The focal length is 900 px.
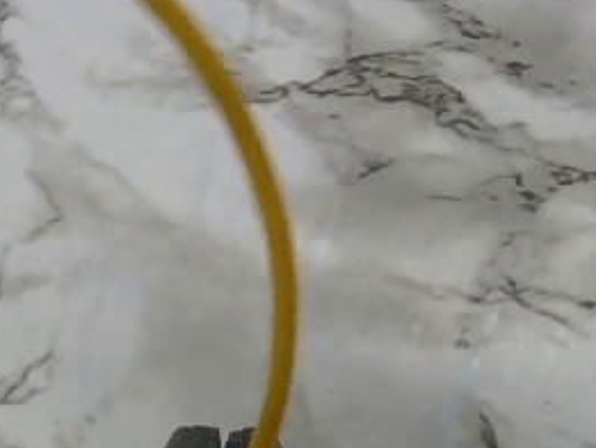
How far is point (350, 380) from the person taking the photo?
192 millimetres

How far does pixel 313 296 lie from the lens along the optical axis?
0.200 metres

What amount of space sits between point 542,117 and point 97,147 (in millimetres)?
110

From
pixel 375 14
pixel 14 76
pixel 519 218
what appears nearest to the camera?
pixel 519 218

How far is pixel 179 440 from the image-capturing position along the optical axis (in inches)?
5.25

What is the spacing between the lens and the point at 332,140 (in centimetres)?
20.8

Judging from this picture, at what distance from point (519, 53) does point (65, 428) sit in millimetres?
136

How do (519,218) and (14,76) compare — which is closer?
(519,218)

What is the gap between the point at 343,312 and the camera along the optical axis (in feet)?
0.646

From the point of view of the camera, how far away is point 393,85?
20.6cm

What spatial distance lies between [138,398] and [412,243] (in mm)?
74

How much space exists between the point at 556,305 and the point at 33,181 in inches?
5.37

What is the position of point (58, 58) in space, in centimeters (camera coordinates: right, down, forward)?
(-6.4, -4.4, 24.4)

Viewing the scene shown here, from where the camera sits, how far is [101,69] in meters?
0.237

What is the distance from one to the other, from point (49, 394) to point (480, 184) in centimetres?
11.5

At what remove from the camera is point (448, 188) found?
196mm

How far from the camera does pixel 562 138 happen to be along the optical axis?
0.622 ft

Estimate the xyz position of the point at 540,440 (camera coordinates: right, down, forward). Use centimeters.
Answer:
(4.8, 4.3, 17.5)

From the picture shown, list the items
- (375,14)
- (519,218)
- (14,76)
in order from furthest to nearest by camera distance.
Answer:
1. (14,76)
2. (375,14)
3. (519,218)

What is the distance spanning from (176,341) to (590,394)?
93 mm

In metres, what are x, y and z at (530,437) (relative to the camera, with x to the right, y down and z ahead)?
(0.046, 0.042, 0.176)

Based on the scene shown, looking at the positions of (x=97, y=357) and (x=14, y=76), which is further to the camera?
(x=14, y=76)

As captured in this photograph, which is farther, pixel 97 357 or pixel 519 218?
pixel 97 357
